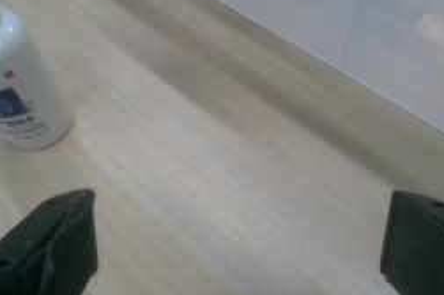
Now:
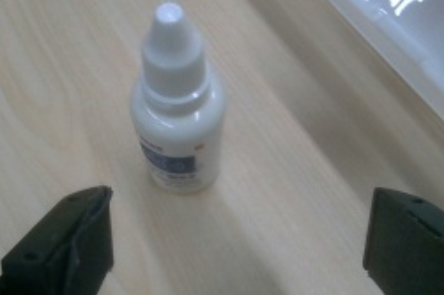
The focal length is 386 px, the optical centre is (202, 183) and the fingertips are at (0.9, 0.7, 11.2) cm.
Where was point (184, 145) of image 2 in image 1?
out of view
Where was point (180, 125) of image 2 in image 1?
out of view
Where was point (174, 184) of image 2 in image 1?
[21, 135]
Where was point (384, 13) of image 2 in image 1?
out of view
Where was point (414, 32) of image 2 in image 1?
out of view
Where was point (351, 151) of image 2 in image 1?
[197, 78]
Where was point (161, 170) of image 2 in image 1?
out of view
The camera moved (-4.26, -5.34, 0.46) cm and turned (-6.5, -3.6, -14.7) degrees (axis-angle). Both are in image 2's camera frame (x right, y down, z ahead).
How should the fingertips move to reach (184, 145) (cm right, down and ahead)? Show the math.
Same point in image 1: out of view, so can't triangulate
Depth ≈ 11.8 cm
Right of the camera = (x - centre x) · depth / focal length = (184 - 202) · 11.8 / 386 = -0.6 cm
Down from the camera = (y - centre y) · depth / focal length = (145 - 183) · 11.8 / 386 = -1.2 cm
From the fingertips = (right, down, depth) - fingertips = (-0.6, -1.2, 11.8) - (0.9, 0.7, 11.2) = (-1.5, -1.9, 0.6) cm
Would the fingertips close on that exact spot? maybe
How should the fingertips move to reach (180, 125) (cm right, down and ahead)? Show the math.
Same point in image 1: out of view, so can't triangulate
Depth ≈ 11.3 cm
Right of the camera = (x - centre x) · depth / focal length = (180 - 202) · 11.3 / 386 = -0.6 cm
Down from the camera = (y - centre y) · depth / focal length = (125 - 183) · 11.3 / 386 = -1.7 cm
From the fingertips = (right, down, depth) - fingertips = (-0.6, -1.7, 11.3) - (0.9, 0.7, 11.2) = (-1.5, -2.4, 0.1) cm
Would the fingertips close on that exact spot? no
